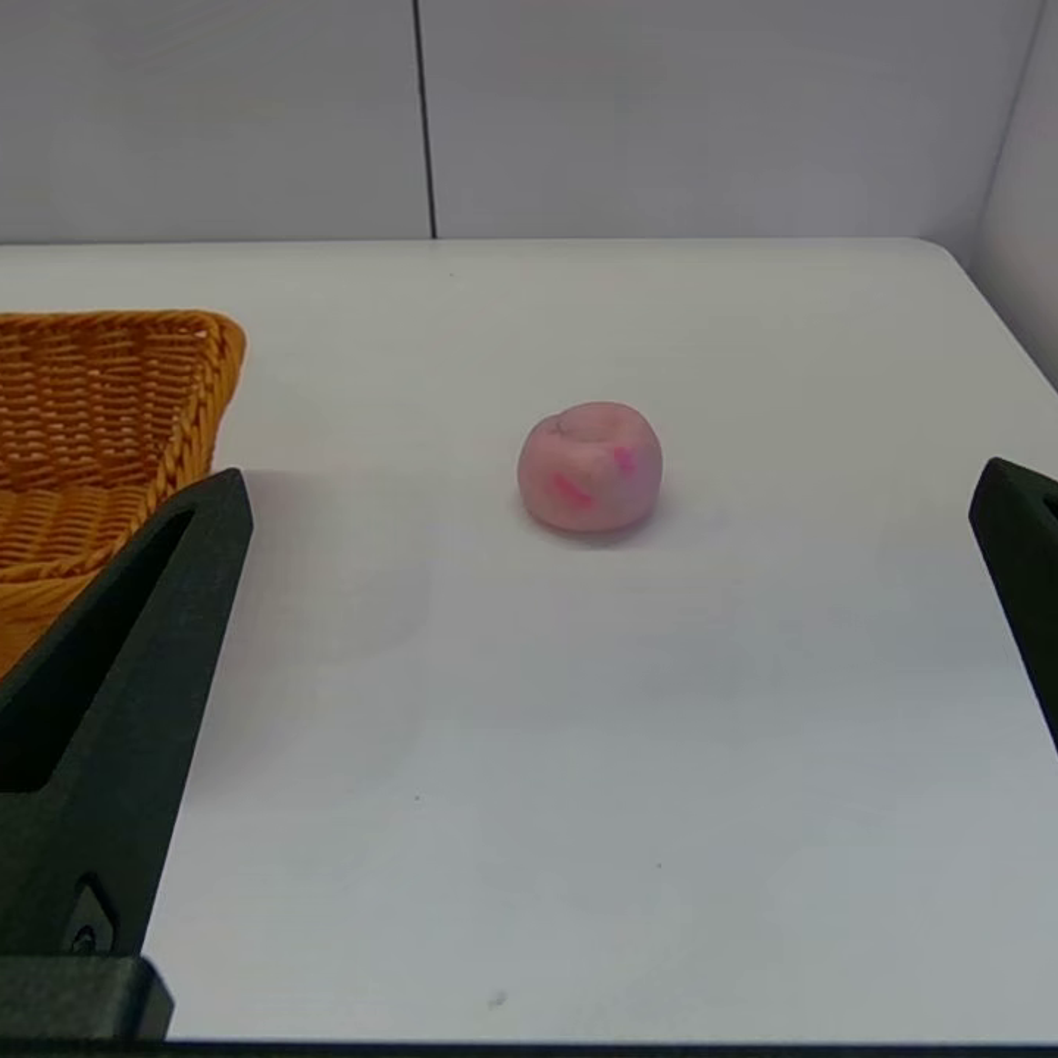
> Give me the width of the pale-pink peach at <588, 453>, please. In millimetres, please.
About 61 millimetres, judging by the image.
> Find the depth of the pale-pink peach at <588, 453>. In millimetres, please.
The depth is 393 millimetres.
